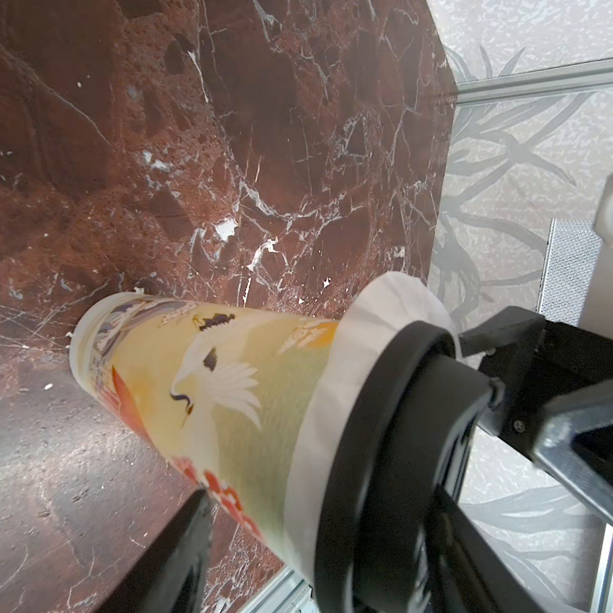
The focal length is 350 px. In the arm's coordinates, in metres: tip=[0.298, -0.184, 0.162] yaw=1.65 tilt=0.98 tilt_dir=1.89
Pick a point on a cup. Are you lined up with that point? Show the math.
Cup: pixel (222, 385)
Where the gripper would land if lowered vertically: (136, 409)
Error right in the picture ~ 0.000 m
Error up in the picture ~ 0.024 m
Picture right, in the arm's axes = (cos(yaw), sin(yaw)) = (cos(1.65), sin(1.65)) = (-0.079, 0.997)
Picture up, in the arm's axes = (-sin(yaw), cos(yaw)) = (-0.997, -0.079)
Move = error right * picture right + error up * picture up = 0.000 * (-0.079, 0.997) + 0.024 * (-0.997, -0.079) = (-0.024, -0.002) m
New position = tip + move = (0.298, -0.184) + (-0.024, -0.002) = (0.274, -0.186) m
Length of the move = sqrt((-0.024)**2 + (-0.002)**2) = 0.024 m
Lined up (within 0.02 m)? 0.024 >= 0.02, so no
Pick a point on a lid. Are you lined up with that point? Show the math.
Lid: pixel (396, 429)
Where the gripper would land if lowered vertically: (136, 409)
Error right in the picture ~ 0.005 m
Error up in the picture ~ 0.026 m (measured in the arm's xy plane; from this camera angle, the point appears below the landing spot)
Picture right, in the arm's axes = (cos(yaw), sin(yaw)) = (cos(1.65), sin(1.65)) = (-0.079, 0.997)
Picture up, in the arm's axes = (-sin(yaw), cos(yaw)) = (-0.997, -0.079)
Move = error right * picture right + error up * picture up = 0.005 * (-0.079, 0.997) + 0.026 * (-0.997, -0.079) = (-0.026, 0.003) m
New position = tip + move = (0.298, -0.184) + (-0.026, 0.003) = (0.272, -0.181) m
Length of the move = sqrt((-0.026)**2 + 0.003**2) = 0.026 m
Lined up (within 0.02 m)? 0.026 >= 0.02, so no
